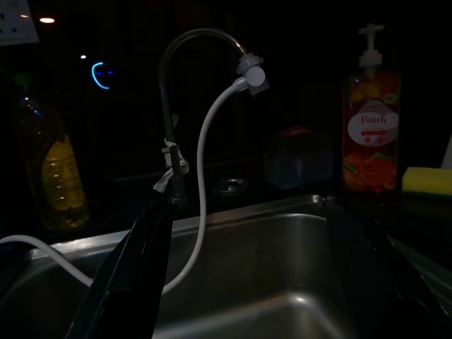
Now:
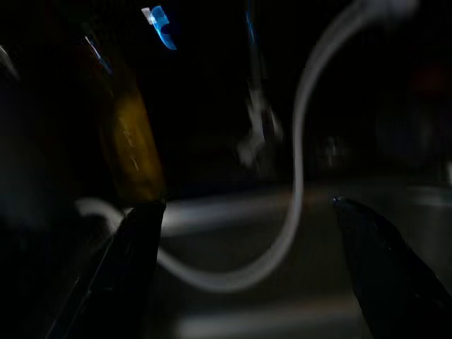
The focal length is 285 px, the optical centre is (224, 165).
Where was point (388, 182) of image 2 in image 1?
[271, 204]
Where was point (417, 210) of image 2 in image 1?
[291, 223]
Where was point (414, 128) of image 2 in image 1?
[287, 163]
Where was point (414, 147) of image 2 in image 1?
[289, 177]
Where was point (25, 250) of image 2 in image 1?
out of view
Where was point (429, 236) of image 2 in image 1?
[299, 243]
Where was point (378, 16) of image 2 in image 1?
[242, 88]
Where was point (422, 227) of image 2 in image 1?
[295, 236]
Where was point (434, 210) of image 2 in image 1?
[301, 223]
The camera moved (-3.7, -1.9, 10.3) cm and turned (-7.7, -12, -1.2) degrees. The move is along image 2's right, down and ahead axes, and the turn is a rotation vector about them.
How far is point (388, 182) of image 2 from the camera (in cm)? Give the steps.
Same point in image 1: (271, 204)
Lens distortion: small
With the camera's turn undone = (271, 204) rotated by (7.7, 12, 1.2) degrees = (334, 168)
Shift in x = 334 - 388 = -54 px
Pixels from centre = 334 - 224 = 110 px
Depth = (focal length * move right - pixels from centre * move ahead) / shift = (285 * (-3.7) - 110 * 10.3) / (-54) = (-1054.5 - 1133) / (-54) = -2187.5 / (-54) = 40.5 cm
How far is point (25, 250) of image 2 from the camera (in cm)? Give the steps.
Same point in image 1: out of view, so can't triangulate
Depth ~ 33.9 cm
